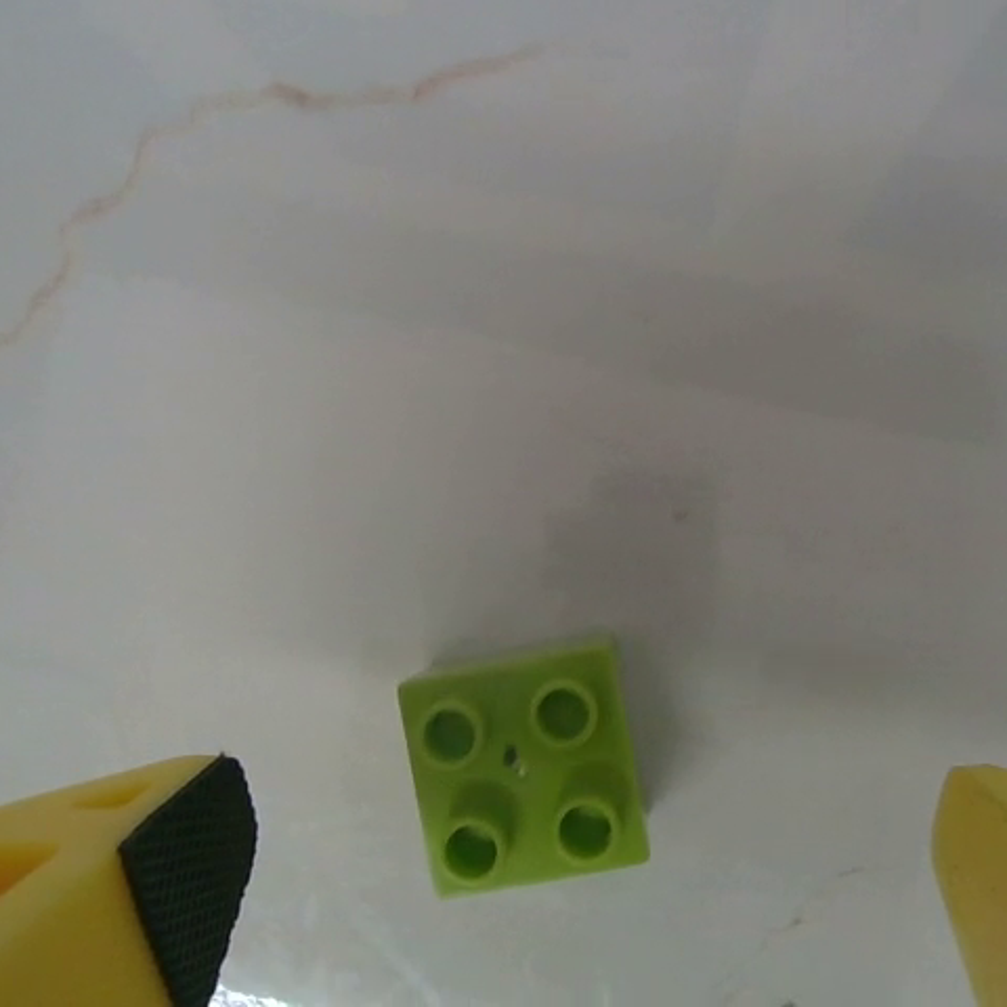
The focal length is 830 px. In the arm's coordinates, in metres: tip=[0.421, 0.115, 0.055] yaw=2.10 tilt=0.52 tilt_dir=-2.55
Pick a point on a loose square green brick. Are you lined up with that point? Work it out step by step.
Loose square green brick: at (525, 762)
Spot straight below the gripper: (595, 752)
Error right in the picture ≈ -0.010 m
Error up in the picture ≈ -0.002 m
Picture right, in the arm's axes = (cos(yaw), sin(yaw)) = (cos(2.10), sin(2.10)) = (-0.505, 0.863)
Picture up, in the arm's axes = (-sin(yaw), cos(yaw)) = (-0.863, -0.505)
Move = error right * picture right + error up * picture up = -0.010 * (-0.505, 0.863) + (-0.002) * (-0.863, -0.505) = (0.007, -0.008) m
Target = tip + move = (0.421, 0.115) + (0.007, -0.008) = (0.428, 0.107) m
Length of the move = sqrt(0.007^2 + (-0.008)^2) = 0.011 m
Lined up (within 0.02 m)? 0.011 < 0.02, so yes
